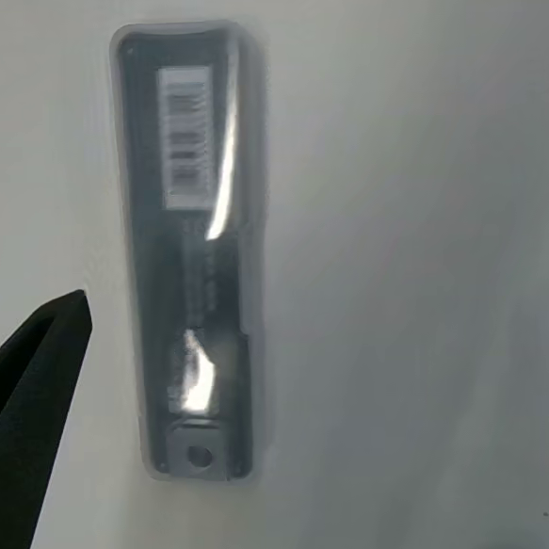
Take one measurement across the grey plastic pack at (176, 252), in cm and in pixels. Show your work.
Actual span ≈ 3.6 cm
Opposite edges: (128, 256), (257, 247)
Apparent span = √((257 - 128)² + (256 - 247)²) = 129 px
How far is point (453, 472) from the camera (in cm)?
18.9
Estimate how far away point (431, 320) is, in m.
0.179
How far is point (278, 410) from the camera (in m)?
0.194
